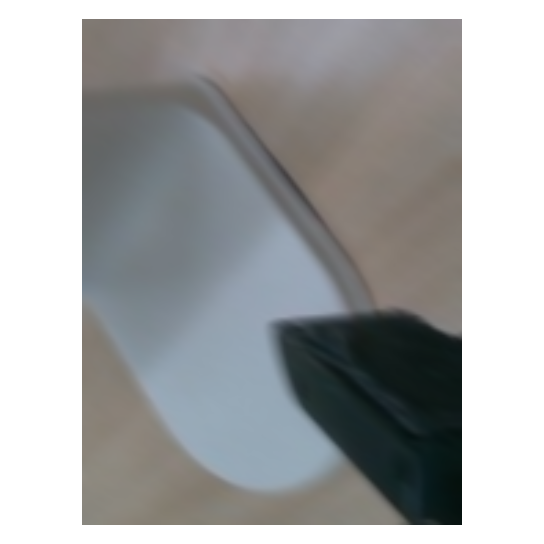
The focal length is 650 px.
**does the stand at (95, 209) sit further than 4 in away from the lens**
yes

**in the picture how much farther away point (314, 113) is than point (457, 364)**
roughly 4.3 in

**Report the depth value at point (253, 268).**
roughly 8.2 in

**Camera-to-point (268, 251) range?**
roughly 8.0 in

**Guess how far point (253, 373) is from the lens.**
roughly 8.7 in

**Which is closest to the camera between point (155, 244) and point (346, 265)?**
point (346, 265)

